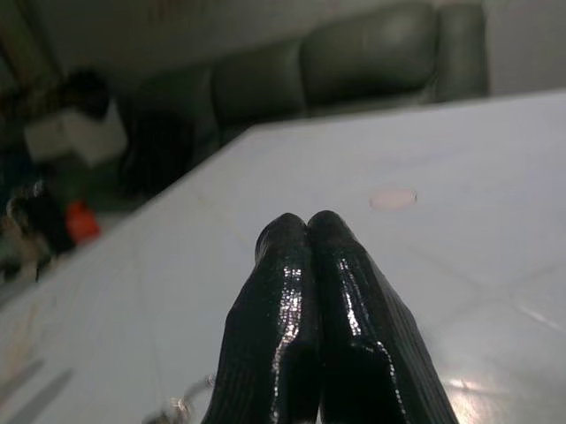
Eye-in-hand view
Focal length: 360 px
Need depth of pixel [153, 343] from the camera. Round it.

28 centimeters

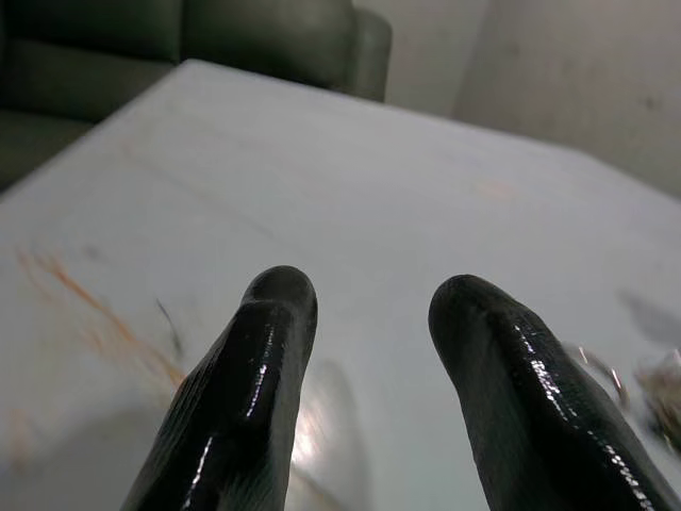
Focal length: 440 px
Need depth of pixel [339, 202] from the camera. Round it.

36 centimeters

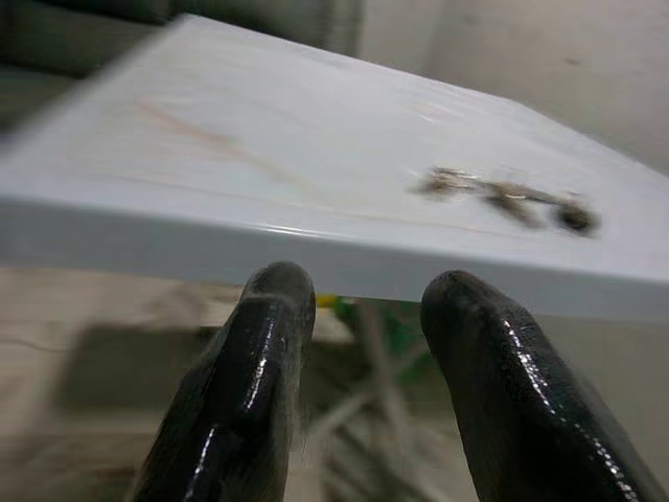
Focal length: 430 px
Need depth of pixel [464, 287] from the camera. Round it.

9 centimeters

